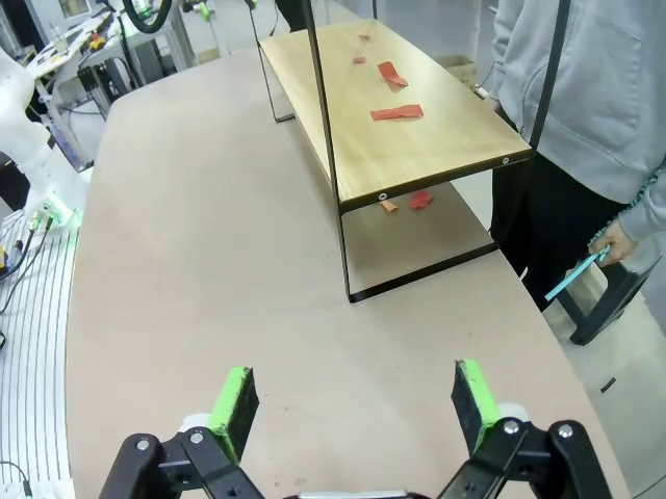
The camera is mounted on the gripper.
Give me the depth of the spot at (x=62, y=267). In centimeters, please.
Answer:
70.4cm
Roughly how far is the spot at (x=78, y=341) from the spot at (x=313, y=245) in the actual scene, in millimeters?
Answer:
360mm
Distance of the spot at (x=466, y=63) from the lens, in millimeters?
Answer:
2110mm
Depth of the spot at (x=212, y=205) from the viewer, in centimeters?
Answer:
54.9cm
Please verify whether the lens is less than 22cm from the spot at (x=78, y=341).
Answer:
No
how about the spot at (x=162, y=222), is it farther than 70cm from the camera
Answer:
No
